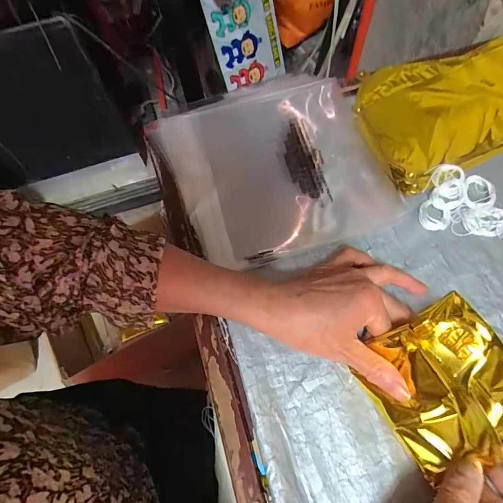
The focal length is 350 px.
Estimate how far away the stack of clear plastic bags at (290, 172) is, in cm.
40.5
